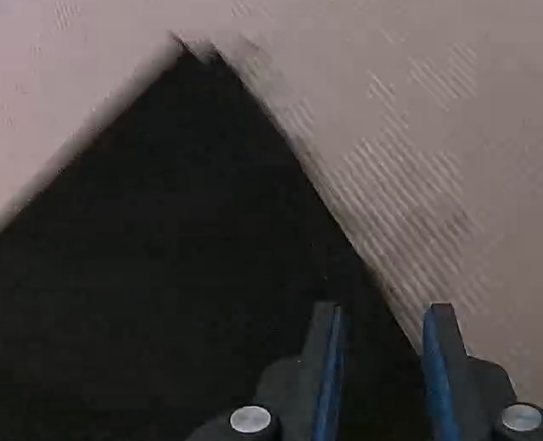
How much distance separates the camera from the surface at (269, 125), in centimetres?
roughly 21.3 cm
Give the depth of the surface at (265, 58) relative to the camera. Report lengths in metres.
roughly 0.229 m
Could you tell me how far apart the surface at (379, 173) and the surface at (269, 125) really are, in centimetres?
roughly 5.4 cm
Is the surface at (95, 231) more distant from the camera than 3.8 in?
yes
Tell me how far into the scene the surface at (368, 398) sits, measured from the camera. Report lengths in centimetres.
roughly 15.5 cm
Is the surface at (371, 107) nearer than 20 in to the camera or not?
yes
